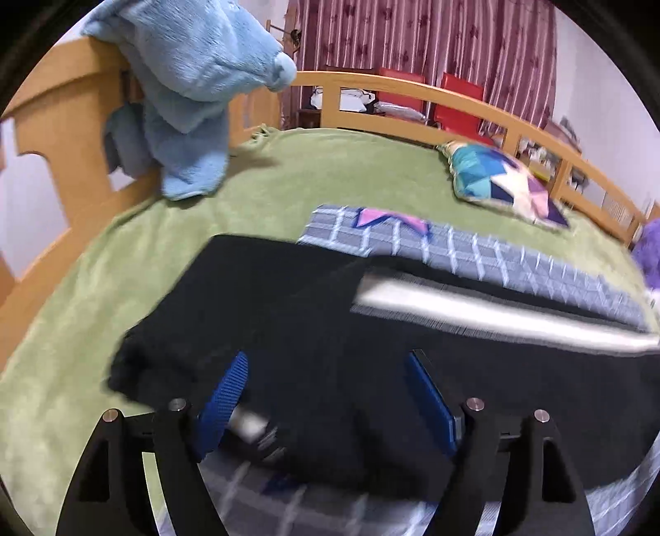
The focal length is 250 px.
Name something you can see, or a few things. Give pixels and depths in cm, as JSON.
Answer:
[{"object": "green blanket", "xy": [268, 173], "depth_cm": 50.3}]

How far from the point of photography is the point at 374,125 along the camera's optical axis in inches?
28.62

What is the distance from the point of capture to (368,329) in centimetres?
22.1

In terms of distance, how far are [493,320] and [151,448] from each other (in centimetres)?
29.5

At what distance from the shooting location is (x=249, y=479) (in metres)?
0.128

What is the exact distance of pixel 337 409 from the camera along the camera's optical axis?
166 millimetres

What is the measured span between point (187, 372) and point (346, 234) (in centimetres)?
25.0

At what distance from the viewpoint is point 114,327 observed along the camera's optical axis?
202 mm

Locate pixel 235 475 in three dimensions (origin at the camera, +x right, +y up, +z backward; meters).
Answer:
(-0.062, -0.128, -0.129)

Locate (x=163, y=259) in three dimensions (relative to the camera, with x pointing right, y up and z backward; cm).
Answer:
(-21.4, 3.6, -28.5)

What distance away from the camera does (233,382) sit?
0.306 feet

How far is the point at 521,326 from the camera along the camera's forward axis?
222 mm

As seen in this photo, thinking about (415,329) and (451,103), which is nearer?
(415,329)

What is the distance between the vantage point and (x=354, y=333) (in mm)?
218

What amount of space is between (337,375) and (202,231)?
0.281 metres

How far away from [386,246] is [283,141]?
1.916ft

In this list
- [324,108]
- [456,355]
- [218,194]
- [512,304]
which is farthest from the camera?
[324,108]

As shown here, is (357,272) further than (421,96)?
No
